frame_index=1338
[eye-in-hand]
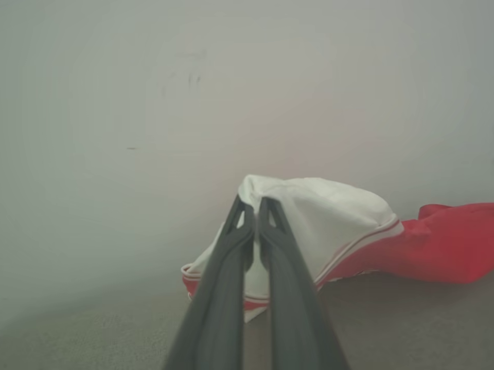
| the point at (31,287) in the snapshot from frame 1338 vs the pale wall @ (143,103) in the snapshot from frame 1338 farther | the point at (31,287) in the snapshot from frame 1338 |
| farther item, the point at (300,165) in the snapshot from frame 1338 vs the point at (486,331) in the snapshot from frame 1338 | the point at (300,165) in the snapshot from frame 1338 |
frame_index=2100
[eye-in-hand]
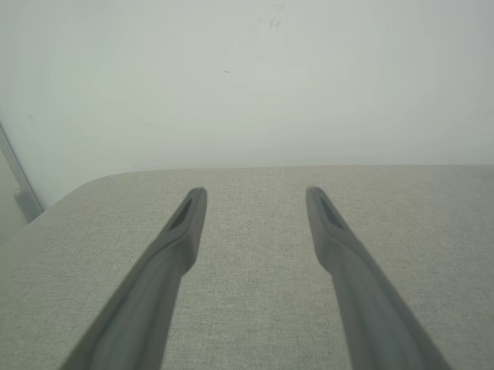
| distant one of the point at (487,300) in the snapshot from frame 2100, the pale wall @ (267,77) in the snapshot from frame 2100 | the pale wall @ (267,77) in the snapshot from frame 2100 |
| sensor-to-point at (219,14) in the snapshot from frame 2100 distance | 508 mm |
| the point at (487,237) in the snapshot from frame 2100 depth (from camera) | 263 mm |
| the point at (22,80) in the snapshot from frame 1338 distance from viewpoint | 340 mm |
